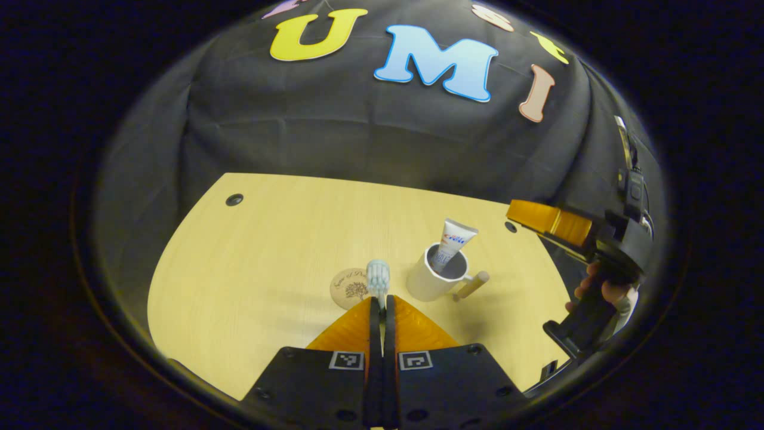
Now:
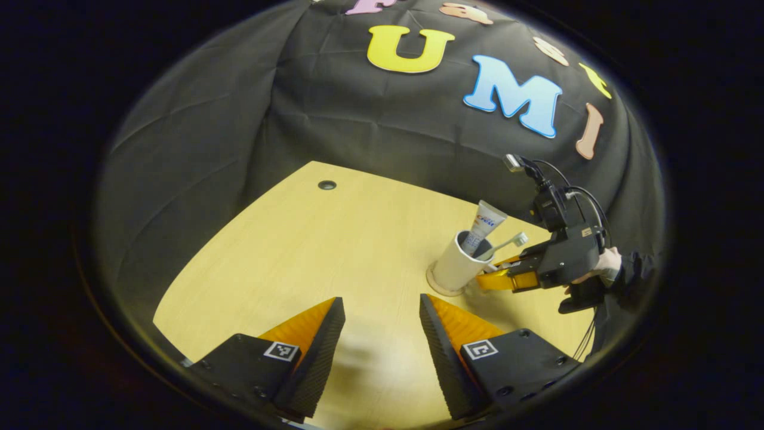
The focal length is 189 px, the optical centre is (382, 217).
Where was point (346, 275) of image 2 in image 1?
[263, 301]
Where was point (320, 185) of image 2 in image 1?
[228, 201]
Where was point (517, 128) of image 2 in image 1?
[441, 96]
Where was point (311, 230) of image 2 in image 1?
[225, 257]
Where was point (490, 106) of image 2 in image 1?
[406, 76]
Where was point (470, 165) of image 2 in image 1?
[390, 145]
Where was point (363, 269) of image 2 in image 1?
[277, 292]
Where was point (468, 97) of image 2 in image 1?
[379, 70]
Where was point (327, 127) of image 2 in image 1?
[237, 132]
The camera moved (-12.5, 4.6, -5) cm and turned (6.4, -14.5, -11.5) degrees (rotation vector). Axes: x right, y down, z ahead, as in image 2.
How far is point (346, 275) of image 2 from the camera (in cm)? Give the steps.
Match in image 1: (263, 301)
Lens distortion: too large to triangulate
Depth by eye ≈ 38.0 cm
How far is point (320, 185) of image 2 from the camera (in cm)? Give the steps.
Match in image 1: (228, 201)
Lens distortion: too large to triangulate
Depth by eye ≈ 64.4 cm
